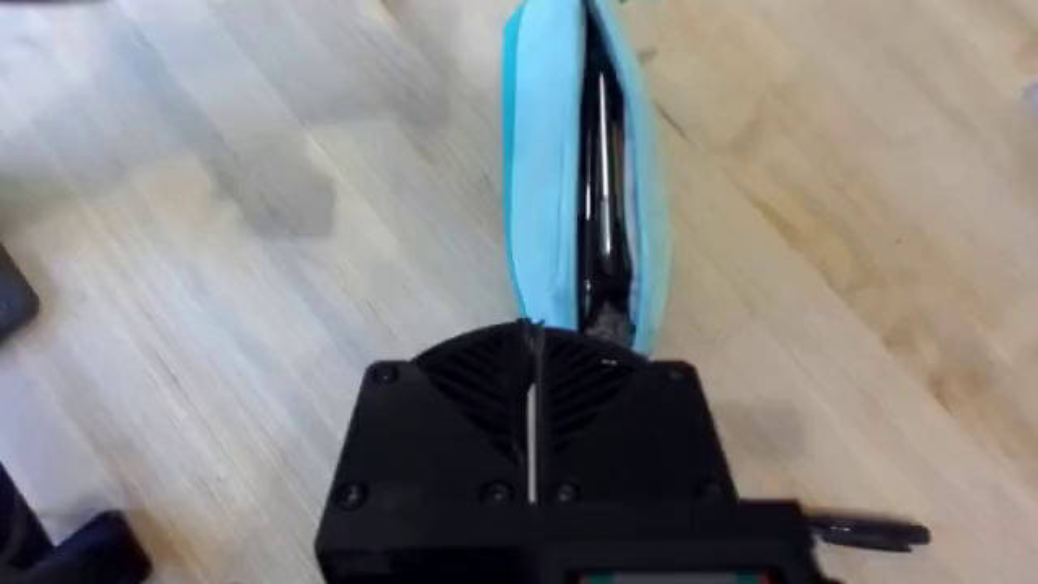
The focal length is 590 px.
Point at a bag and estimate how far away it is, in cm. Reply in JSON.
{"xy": [536, 146], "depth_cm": 31.5}
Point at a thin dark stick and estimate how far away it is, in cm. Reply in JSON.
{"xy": [858, 531], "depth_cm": 32.4}
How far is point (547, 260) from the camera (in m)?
0.295
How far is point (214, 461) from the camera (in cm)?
34.7
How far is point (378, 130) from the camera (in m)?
0.378
